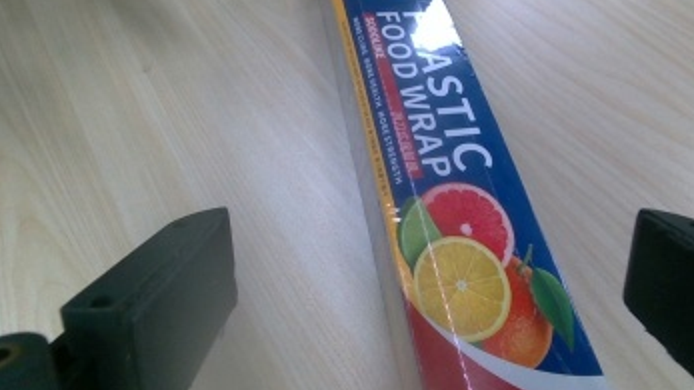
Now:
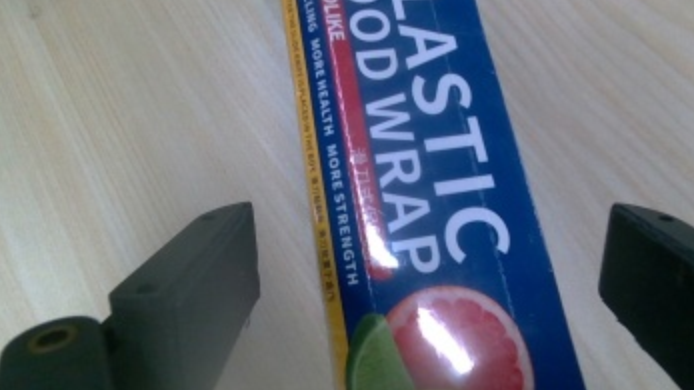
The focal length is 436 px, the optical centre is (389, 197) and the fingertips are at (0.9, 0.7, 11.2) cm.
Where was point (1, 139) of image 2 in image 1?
[119, 148]
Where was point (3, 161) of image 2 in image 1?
[120, 162]
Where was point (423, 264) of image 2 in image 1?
[439, 171]
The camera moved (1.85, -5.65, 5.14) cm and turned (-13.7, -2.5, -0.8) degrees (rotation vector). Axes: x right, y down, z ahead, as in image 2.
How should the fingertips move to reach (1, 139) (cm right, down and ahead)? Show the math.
Same point in image 1: (119, 148)
Lens distortion: small
With the camera's turn undone = (119, 148) rotated by (13.7, 2.5, 0.8) degrees = (131, 36)
Shift in x = 131 − 1 = 130 px
Pixels from centre = 131 − 389 = -258 px
Depth = (focal length × move right − pixels from centre × move ahead) ÷ shift = (436 × 1.85 − (-258) × 5.14) ÷ 130 = (806.6 − (-1326.12)) ÷ 130 = 2132.72 ÷ 130 = 16.4 cm
Right of the camera = (x − centre x) × depth ÷ focal length = (1 − 389) × 16.4 ÷ 436 = -14.6 cm
Down from the camera = (y − centre y) × depth ÷ focal length = (139 − 197) × 16.4 ÷ 436 = -2.2 cm
From the fingertips = (right, down, depth) − fingertips = (-14.6, -2.2, 16.4) − (0.9, 0.7, 11.2) = (-15.5, -2.9, 5.2) cm
Between the fingers? no
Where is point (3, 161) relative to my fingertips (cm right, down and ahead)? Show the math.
Same point in image 1: (120, 162)
Lens distortion: small
With the camera's turn undone = (120, 162) rotated by (13.7, 2.5, 0.8) degrees = (134, 51)
Shift in x = 134 − 3 = 131 px
Pixels from centre = 134 − 389 = -255 px
Depth = (focal length × move right − pixels from centre × move ahead) ÷ shift = (436 × 1.85 − (-255) × 5.14) ÷ 131 = (806.6 − (-1310.7)) ÷ 131 = 2117.3 ÷ 131 = 16.2 cm
Right of the camera ≈ -14.5 cm
Down from the camera ≈ -1.4 cm
From the fingertips = (right, down, depth) − fingertips = (-14.5, -1.4, 16.2) − (0.9, 0.7, 11.2) = (-15.4, -2.1, 5.0) cm
Between the fingers? no
